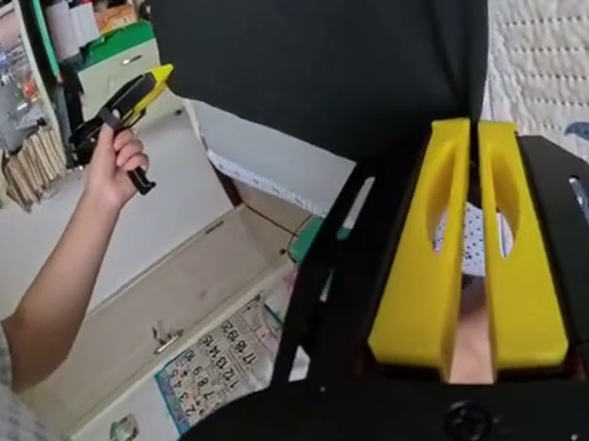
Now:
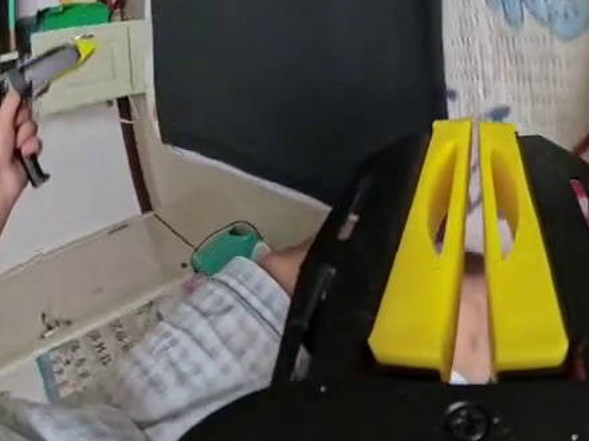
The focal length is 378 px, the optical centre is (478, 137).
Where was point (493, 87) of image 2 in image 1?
out of view
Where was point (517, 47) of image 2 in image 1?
out of view
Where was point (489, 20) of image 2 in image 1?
out of view
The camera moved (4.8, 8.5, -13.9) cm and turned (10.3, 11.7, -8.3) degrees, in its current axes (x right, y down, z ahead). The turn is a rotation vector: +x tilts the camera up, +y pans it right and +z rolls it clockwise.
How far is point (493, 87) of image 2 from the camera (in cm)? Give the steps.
Same point in image 1: out of view, so can't triangulate
Estimated depth ≈ 33.9 cm
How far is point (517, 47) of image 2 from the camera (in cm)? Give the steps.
Same point in image 1: out of view, so can't triangulate
Estimated depth ≈ 31.6 cm
